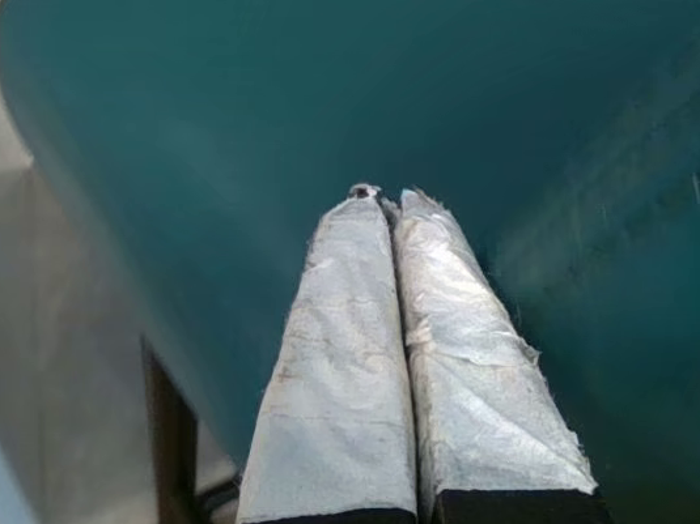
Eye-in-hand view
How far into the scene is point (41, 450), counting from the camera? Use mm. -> 930 millimetres.
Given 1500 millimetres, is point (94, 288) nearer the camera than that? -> Yes.
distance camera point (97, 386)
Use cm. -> 99.4 centimetres.
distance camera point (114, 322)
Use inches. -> 41.9 inches.
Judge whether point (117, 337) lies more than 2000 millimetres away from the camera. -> No.
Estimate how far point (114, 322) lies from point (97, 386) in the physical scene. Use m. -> 0.099 metres.
